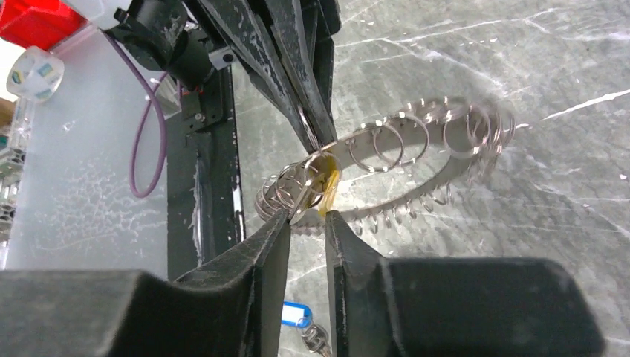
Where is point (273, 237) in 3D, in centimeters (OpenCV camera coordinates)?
(-1.6, 2.0, 10.8)

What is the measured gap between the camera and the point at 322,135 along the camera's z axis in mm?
137

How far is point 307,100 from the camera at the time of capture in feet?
0.439

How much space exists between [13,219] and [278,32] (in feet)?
2.413

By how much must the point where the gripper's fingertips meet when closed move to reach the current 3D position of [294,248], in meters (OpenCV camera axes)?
(-0.023, 0.060, 0.205)

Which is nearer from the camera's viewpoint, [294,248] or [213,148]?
[294,248]

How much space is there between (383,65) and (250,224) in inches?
9.66

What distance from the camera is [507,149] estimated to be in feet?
0.980

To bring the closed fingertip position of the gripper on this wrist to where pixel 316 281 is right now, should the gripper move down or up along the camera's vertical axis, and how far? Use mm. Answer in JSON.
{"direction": "down", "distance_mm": 89}

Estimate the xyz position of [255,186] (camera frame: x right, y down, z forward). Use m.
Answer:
(-0.081, 0.012, 0.399)

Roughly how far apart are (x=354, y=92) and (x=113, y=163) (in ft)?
1.341

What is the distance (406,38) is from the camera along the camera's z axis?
14.85 inches

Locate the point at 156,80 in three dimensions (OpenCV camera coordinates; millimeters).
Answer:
(-274, -160, 533)

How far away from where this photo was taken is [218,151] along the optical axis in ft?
1.442

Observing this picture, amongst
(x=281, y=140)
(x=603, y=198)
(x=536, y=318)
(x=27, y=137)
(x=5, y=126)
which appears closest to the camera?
(x=536, y=318)

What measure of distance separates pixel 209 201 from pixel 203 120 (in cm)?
11.8

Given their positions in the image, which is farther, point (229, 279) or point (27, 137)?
point (27, 137)

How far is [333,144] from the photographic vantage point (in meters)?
0.139

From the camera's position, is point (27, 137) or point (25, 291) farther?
point (27, 137)

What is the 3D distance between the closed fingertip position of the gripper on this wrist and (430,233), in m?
0.192

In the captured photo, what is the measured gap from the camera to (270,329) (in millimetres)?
105

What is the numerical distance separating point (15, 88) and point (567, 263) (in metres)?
0.962

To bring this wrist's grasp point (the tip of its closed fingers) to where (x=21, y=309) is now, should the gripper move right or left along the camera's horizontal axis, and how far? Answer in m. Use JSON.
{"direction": "left", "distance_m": 0.023}

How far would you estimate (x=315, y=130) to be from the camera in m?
0.138

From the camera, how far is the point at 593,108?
281 mm

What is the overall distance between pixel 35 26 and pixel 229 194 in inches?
26.61

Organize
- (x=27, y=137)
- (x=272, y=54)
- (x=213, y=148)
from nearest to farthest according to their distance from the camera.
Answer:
(x=272, y=54) → (x=213, y=148) → (x=27, y=137)
